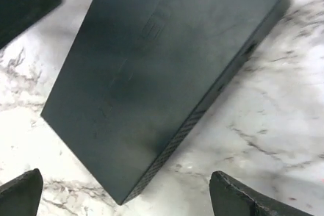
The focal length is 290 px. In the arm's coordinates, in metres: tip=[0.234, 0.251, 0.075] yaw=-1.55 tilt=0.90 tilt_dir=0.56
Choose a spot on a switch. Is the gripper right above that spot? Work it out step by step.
Switch: pixel (148, 103)
Where the gripper would land: (173, 160)
Error right in the picture ≈ -0.006 m
Error up in the picture ≈ 0.039 m
Picture right, in the arm's axes = (cos(yaw), sin(yaw)) = (cos(-1.55), sin(-1.55)) = (0.021, -1.000)
Picture up, in the arm's axes = (-sin(yaw), cos(yaw)) = (1.000, 0.021)
Move = error right × picture right + error up × picture up = -0.006 × (0.021, -1.000) + 0.039 × (1.000, 0.021) = (0.039, 0.007) m
Target = tip + move = (0.234, 0.251) + (0.039, 0.007) = (0.273, 0.258) m
Distance to move = √(0.039² + 0.007²) = 0.040 m
Lined up (within 0.02 m)? 0.040 ≥ 0.02, so no
